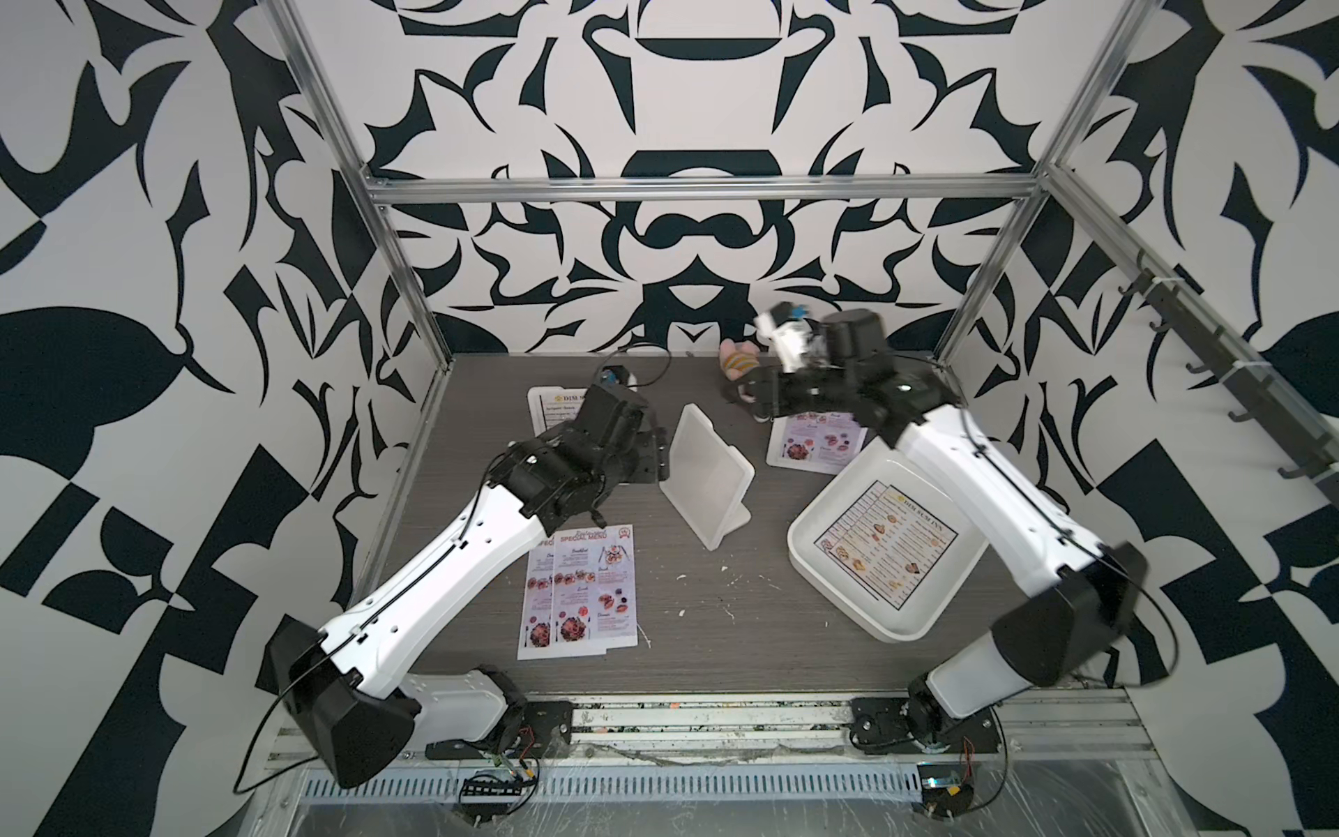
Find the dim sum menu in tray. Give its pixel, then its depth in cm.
(887, 543), 93.2 cm
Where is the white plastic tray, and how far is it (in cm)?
(872, 541), 93.9 cm
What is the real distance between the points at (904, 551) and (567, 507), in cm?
68.2
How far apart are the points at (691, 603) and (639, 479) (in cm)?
32.9
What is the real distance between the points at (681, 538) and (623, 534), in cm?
10.4
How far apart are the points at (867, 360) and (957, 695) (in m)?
0.408
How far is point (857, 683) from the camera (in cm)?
79.9
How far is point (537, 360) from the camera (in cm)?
125.6
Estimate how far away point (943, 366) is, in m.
1.271
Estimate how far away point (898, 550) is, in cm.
92.8
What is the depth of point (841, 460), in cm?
99.9
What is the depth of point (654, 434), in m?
0.647
